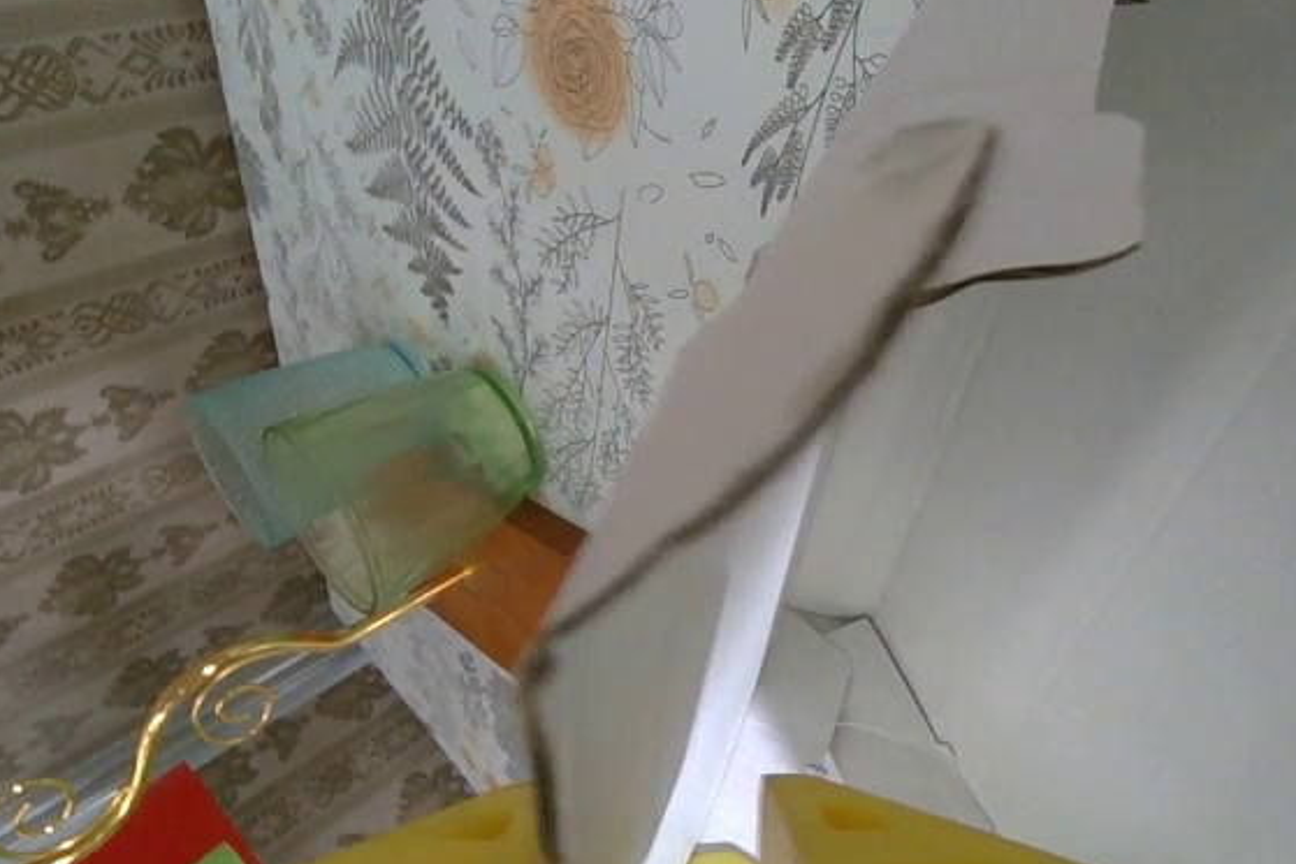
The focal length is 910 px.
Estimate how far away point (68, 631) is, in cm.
65.8
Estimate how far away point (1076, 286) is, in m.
0.183
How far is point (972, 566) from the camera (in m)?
0.238
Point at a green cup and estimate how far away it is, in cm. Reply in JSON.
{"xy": [395, 480], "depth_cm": 33.4}
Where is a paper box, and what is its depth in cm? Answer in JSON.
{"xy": [1100, 499], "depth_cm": 20.1}
